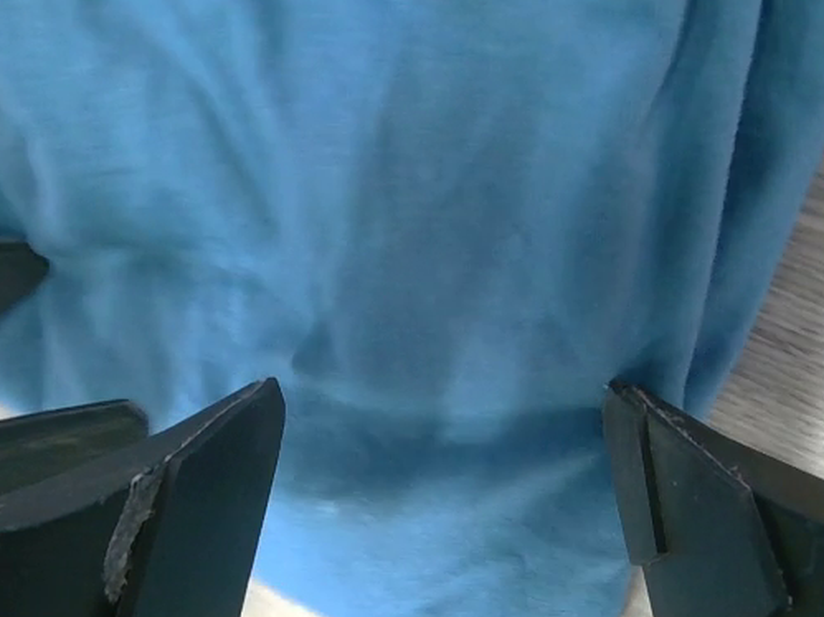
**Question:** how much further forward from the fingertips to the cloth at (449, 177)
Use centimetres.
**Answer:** about 3.7cm

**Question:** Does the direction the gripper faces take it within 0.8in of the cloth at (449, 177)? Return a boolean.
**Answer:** false

